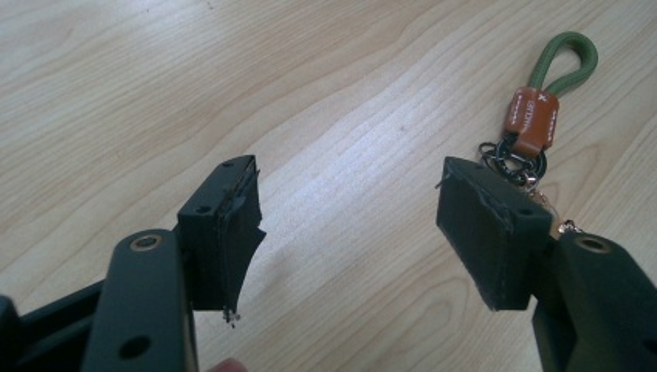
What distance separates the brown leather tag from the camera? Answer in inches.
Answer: 7.1 inches
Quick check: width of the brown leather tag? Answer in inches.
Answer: 1.0 inches
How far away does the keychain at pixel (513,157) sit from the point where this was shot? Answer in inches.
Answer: 7.0 inches
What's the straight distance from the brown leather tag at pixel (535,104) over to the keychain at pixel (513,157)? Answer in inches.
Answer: 1.3 inches
